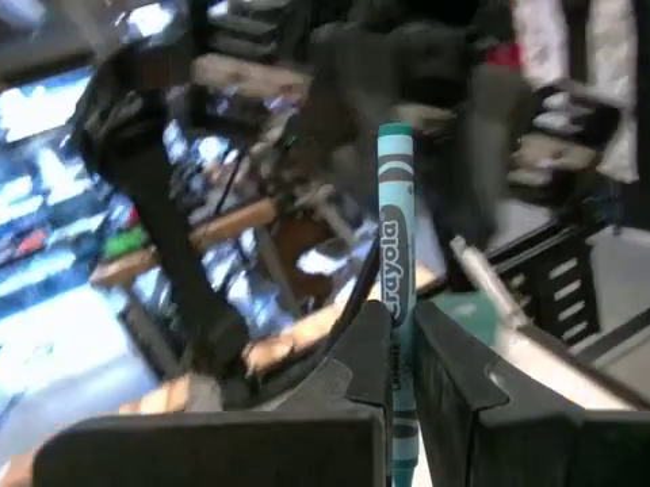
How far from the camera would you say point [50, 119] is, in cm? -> It's about 364.1 cm away.
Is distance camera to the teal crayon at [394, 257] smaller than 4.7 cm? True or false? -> false
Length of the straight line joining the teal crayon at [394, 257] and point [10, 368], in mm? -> I'd say 4166 mm.
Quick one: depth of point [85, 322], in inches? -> 141.0 in from the camera.
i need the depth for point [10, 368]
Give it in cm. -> Depth: 342.0 cm.
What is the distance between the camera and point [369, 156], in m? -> About 0.180 m.
